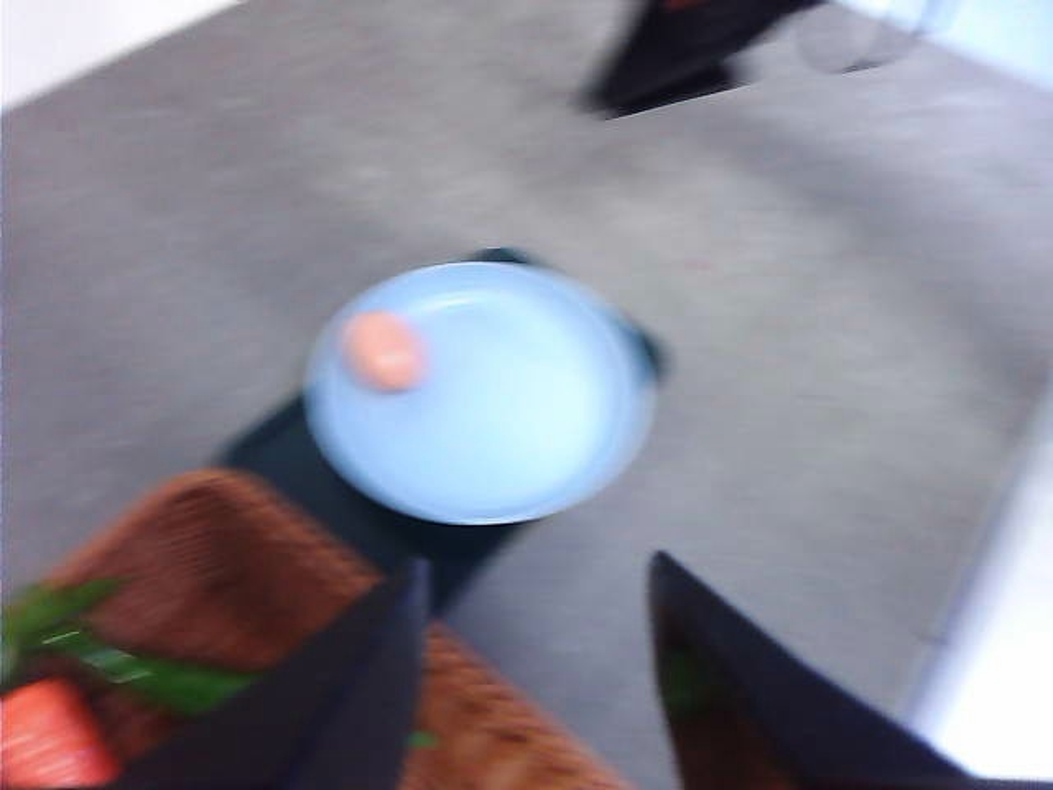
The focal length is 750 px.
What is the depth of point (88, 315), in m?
0.52
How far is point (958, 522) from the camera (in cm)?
46.9
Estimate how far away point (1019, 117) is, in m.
0.73
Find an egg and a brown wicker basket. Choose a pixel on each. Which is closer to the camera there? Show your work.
Egg: pixel (382, 346), depth ≈ 46.1 cm
Brown wicker basket: pixel (227, 571), depth ≈ 40.8 cm
Compare the depths: 40.8 < 46.1
Closer: brown wicker basket
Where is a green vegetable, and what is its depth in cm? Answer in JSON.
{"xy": [188, 690], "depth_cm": 35.1}
